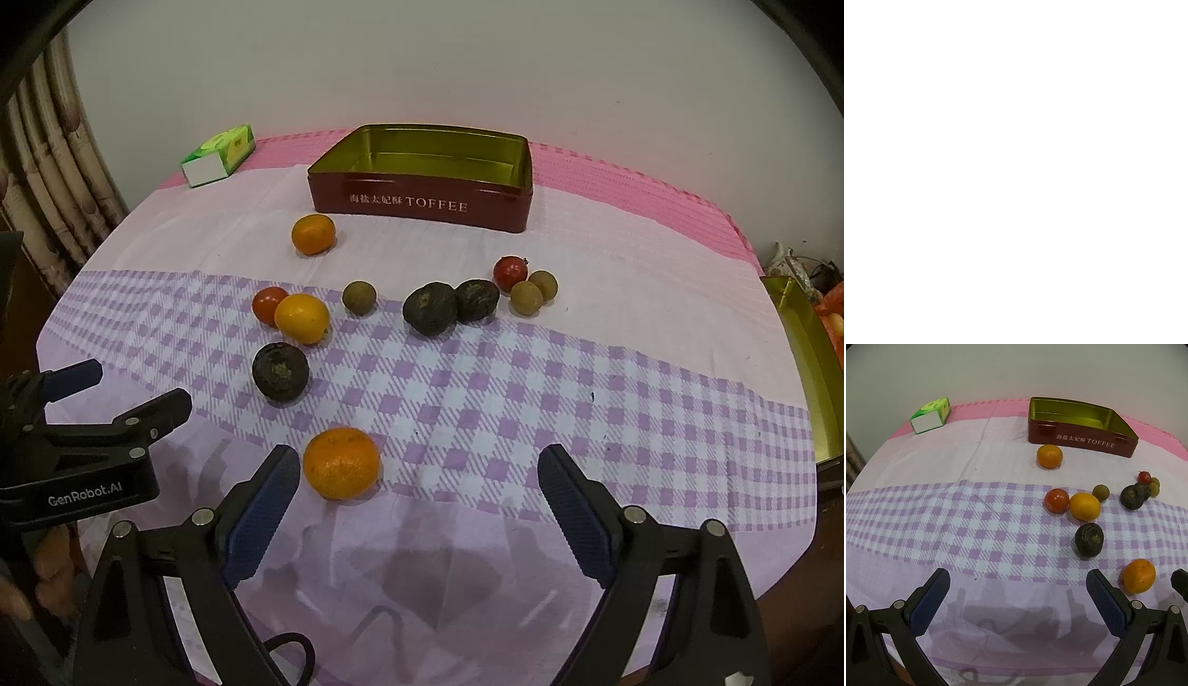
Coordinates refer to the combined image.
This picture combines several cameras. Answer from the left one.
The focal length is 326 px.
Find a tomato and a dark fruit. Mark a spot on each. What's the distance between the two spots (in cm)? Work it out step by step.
Tomato: pixel (268, 304), depth ≈ 21.5 cm
Dark fruit: pixel (281, 371), depth ≈ 18.6 cm
Gap in the image plane ≈ 5.3 cm
Depth gap = 21.5 − 18.6 = 2.9 cm
Total distance = √(gap in the image plane² + depth gap²) = √(5.3² + 2.9²) = 6.0 cm
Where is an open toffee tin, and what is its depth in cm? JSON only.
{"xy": [422, 178], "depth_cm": 26.5}
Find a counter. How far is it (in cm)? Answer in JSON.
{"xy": [660, 294], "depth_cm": 24.9}
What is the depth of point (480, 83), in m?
0.364
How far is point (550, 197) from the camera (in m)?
0.335
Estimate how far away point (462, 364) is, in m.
0.214
